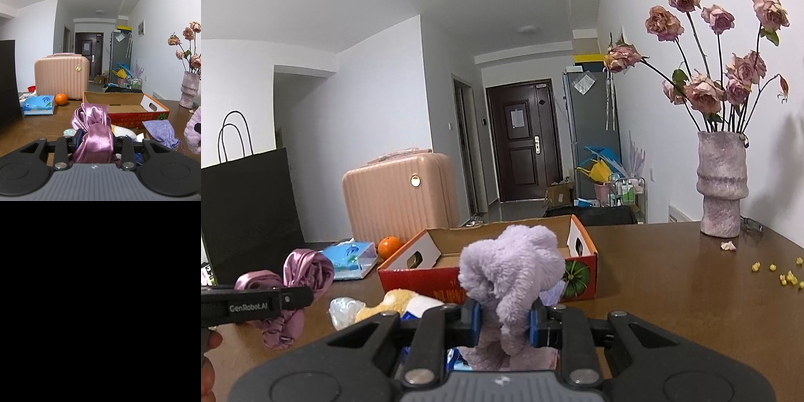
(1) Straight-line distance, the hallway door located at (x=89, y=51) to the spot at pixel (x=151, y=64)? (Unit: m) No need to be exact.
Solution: 3.4 meters
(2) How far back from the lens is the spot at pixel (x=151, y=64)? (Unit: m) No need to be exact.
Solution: 1.7 meters
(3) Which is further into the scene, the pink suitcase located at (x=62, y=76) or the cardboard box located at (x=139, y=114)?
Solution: The pink suitcase
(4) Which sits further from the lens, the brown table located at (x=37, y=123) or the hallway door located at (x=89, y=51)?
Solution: The hallway door
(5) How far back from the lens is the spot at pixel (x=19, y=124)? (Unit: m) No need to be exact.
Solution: 0.4 meters
